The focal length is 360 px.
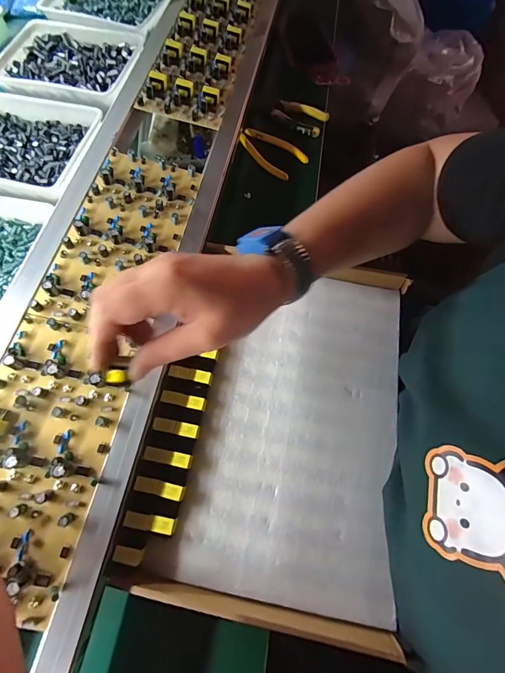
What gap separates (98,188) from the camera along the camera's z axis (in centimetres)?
36.2

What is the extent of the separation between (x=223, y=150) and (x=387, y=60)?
0.753 meters

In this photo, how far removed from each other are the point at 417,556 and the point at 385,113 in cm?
122.4

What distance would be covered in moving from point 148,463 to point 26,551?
3.72 inches

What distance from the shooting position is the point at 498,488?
215 mm

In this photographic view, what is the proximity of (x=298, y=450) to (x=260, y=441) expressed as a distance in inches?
1.37

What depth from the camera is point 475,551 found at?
219 mm

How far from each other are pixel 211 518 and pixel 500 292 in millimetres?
287

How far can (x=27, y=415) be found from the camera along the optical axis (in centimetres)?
30.2

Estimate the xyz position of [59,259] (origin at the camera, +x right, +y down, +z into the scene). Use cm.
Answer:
(-18.7, -7.8, 34.0)

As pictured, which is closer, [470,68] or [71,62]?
[71,62]

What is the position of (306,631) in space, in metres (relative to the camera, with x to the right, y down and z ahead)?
(0.039, 0.205, 0.286)

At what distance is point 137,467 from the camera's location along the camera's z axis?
319 millimetres

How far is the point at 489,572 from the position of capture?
0.694 feet

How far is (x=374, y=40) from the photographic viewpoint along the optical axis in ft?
2.730

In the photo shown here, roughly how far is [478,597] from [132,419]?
260 mm

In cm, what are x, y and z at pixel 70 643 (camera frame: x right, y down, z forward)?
(-14.7, 24.2, 33.0)

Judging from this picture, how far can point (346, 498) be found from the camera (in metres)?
0.331

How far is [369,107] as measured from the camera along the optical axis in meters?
1.018

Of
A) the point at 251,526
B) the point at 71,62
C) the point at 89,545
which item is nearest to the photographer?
the point at 89,545

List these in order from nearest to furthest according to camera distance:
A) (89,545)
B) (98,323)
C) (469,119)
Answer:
(98,323) → (89,545) → (469,119)

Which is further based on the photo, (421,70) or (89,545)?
(421,70)
